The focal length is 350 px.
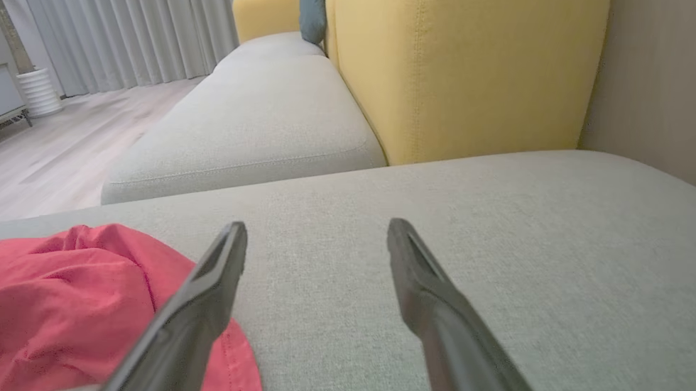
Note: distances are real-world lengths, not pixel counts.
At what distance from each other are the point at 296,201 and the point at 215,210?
0.097 meters

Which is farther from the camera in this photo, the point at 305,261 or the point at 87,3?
the point at 87,3

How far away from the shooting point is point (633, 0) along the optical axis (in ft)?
1.683

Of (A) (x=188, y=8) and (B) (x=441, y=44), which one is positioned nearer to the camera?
(B) (x=441, y=44)

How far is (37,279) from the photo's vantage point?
0.582ft

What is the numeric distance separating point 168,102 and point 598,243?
296.6 centimetres

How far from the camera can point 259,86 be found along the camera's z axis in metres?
1.017

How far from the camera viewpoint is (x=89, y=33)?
3213 mm

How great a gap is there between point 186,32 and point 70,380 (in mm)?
3932

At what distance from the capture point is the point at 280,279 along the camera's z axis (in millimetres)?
283

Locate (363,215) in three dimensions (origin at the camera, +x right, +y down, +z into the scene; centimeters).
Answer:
(1.6, 2.1, 36.2)

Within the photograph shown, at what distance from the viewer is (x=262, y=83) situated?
1.051 m

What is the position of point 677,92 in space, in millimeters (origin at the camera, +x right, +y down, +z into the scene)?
(423, -132, 475)

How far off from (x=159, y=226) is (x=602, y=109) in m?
0.674

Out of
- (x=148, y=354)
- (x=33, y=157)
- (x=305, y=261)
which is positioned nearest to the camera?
(x=148, y=354)

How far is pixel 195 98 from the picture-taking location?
0.991 metres

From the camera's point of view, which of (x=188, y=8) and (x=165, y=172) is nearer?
(x=165, y=172)

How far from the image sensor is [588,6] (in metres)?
0.515

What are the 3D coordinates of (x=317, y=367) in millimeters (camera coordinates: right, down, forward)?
(-20, 110, 218)

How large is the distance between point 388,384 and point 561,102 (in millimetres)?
549

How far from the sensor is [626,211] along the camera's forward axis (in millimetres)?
346

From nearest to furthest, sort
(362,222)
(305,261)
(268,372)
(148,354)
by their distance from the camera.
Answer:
(148,354) → (268,372) → (305,261) → (362,222)

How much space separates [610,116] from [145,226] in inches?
27.13
